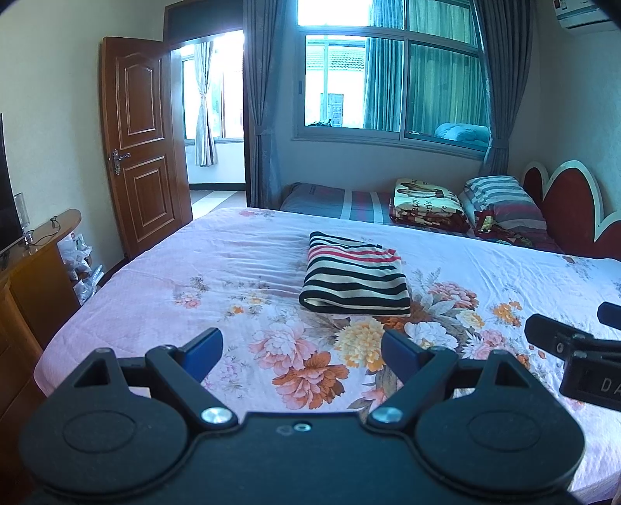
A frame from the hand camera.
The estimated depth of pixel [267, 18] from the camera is 1.5 meters.
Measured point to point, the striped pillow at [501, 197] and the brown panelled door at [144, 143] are 2.6 meters apart.
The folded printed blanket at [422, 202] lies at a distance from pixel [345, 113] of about 1.9 meters.
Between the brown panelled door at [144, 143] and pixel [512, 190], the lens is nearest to pixel [512, 190].
